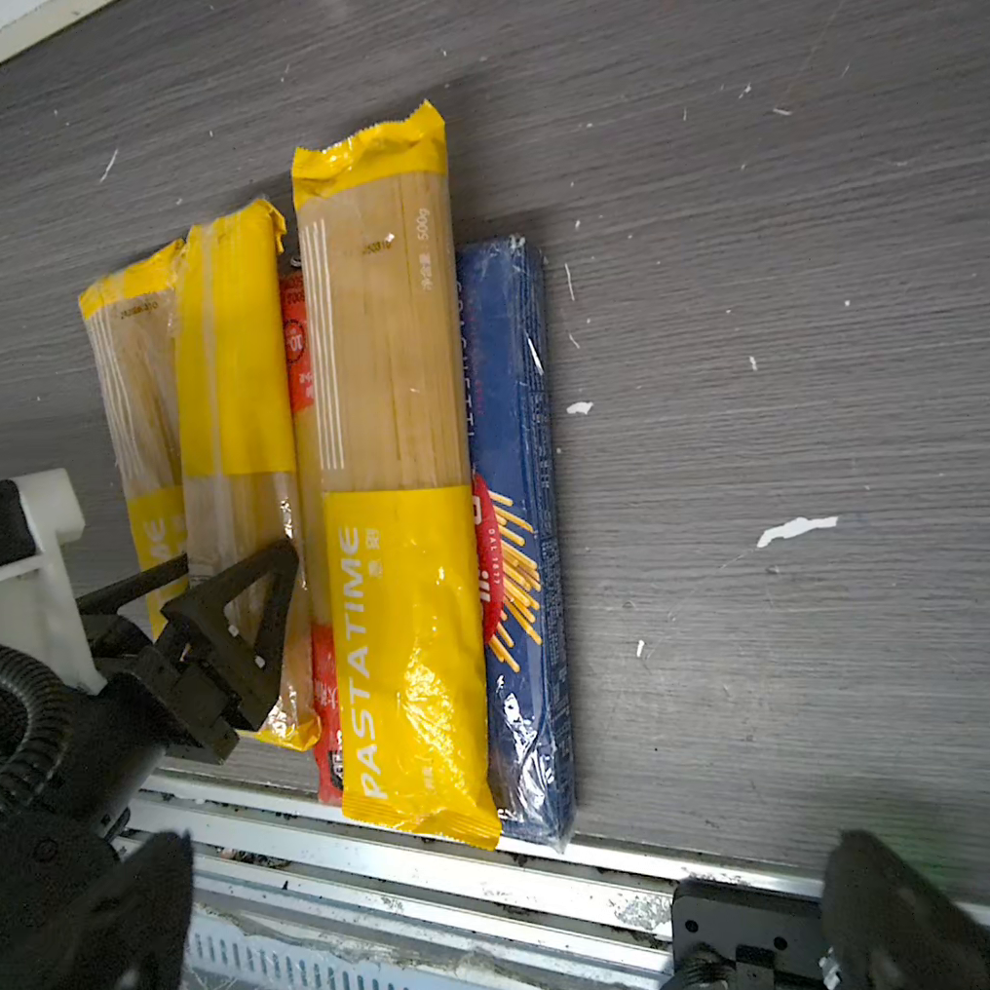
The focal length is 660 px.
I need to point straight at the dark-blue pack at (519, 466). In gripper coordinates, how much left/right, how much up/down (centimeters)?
left 0.6, down 4.2

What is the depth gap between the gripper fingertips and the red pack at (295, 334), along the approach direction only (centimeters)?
28.4

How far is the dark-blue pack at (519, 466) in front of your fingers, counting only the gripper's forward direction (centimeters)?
21.7

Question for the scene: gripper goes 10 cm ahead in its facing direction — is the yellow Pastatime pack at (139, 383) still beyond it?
Yep.

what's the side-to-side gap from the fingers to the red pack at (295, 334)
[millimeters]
left 127

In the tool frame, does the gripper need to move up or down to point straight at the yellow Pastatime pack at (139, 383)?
down

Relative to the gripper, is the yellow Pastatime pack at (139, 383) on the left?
Yep.

